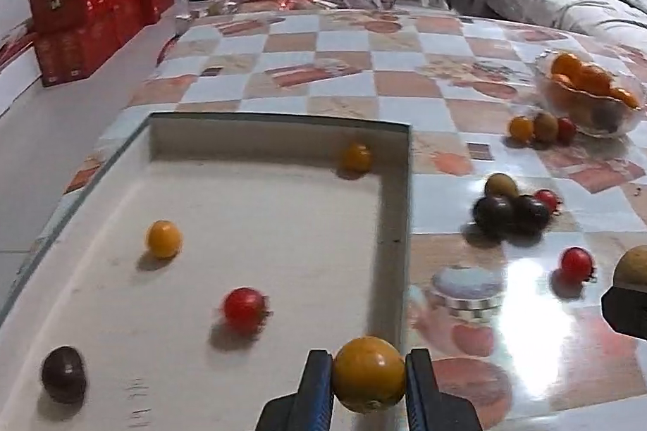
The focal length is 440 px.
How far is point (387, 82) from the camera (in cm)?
42.7
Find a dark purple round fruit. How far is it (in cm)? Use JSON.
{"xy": [63, 374], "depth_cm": 16.1}
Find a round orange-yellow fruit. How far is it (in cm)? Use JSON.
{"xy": [370, 374], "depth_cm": 11.1}
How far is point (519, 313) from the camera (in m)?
0.235
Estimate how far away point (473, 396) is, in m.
0.200
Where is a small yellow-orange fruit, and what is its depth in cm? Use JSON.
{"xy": [163, 239], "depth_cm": 23.2}
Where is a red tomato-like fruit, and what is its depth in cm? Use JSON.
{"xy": [244, 309], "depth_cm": 19.9}
